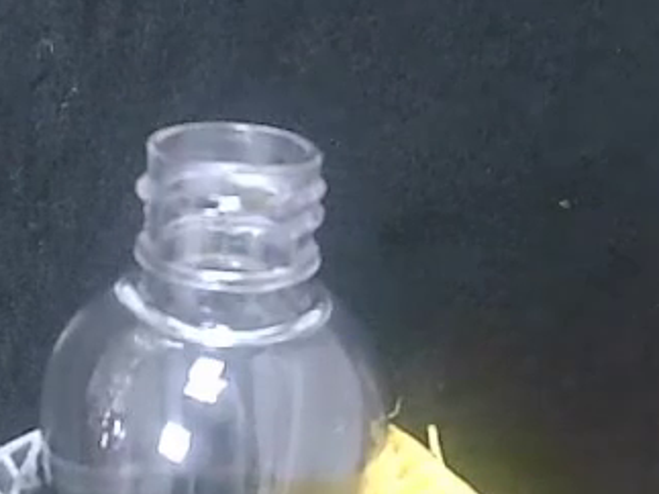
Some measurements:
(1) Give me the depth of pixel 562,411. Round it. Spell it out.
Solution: eight inches
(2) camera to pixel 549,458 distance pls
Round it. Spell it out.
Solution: seven inches
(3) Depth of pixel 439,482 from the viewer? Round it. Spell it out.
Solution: five inches
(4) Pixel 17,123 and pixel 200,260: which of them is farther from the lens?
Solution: pixel 17,123
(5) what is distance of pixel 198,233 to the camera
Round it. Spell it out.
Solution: four inches
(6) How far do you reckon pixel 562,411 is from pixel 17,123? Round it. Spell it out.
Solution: five inches
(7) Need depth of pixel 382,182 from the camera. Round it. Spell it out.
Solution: eight inches
